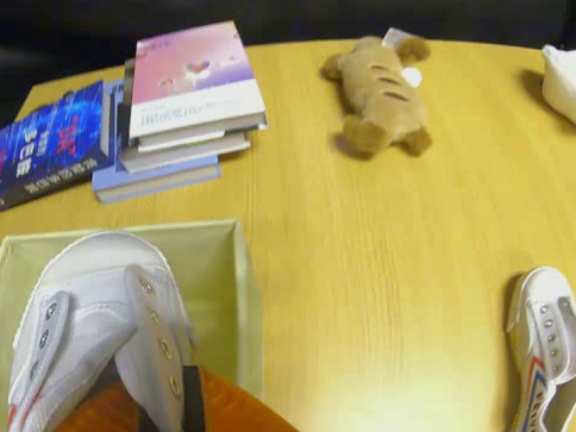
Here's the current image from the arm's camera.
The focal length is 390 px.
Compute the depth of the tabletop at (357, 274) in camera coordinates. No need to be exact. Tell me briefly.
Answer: Depth: 400 millimeters.
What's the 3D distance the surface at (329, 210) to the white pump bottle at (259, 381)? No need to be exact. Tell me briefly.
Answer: I don't see the white pump bottle anywhere in the frame.
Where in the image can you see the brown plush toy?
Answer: (381, 95)
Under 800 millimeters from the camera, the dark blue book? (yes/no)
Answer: yes
